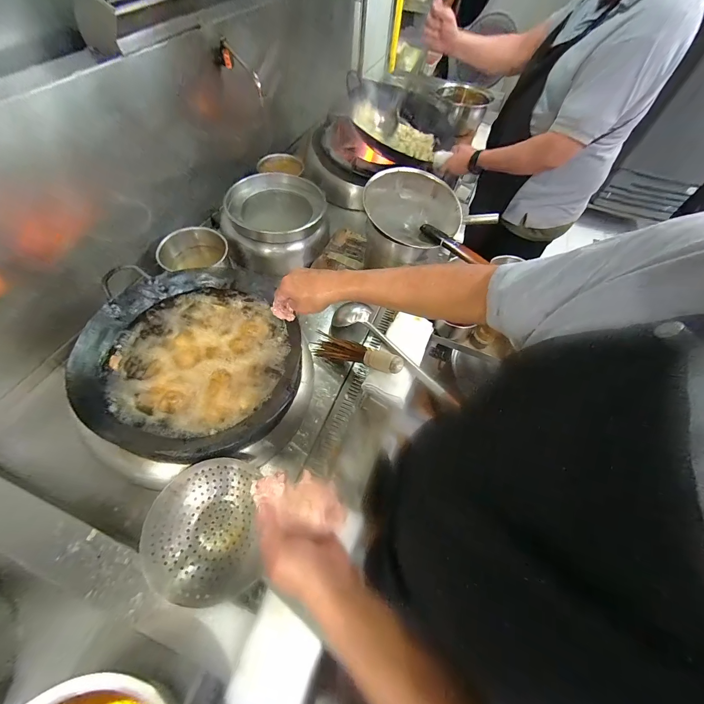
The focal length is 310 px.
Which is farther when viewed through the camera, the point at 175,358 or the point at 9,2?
the point at 9,2

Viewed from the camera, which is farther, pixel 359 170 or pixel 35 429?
pixel 359 170

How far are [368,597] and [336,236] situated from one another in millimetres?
1148

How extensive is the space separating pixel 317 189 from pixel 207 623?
1278 mm

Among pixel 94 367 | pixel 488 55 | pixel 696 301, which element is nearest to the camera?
pixel 696 301

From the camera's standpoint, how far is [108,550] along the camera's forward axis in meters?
0.57

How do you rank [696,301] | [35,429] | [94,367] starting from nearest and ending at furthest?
[696,301] → [94,367] → [35,429]

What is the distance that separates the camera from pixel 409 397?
30.11 inches

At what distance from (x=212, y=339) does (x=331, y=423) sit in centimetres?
36.4

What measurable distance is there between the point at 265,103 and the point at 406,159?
24.90 inches

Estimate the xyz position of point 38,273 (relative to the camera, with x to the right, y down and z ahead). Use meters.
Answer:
(-0.757, -0.190, 0.744)

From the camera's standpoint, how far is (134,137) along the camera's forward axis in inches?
39.93

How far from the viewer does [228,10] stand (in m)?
1.03

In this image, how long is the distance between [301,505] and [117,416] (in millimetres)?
433

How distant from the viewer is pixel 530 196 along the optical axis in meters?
1.09

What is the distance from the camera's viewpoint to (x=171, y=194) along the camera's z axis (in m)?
1.17

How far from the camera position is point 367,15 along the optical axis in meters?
1.73

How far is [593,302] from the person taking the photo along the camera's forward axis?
0.26 metres

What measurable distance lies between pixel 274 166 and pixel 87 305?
0.88m

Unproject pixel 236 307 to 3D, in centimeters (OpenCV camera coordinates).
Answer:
(-28.0, -10.9, 74.8)

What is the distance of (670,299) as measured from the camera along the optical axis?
8.51 inches

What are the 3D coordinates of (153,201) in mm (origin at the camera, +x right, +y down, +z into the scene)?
(-716, -546, 1112)

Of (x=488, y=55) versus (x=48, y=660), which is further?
(x=488, y=55)
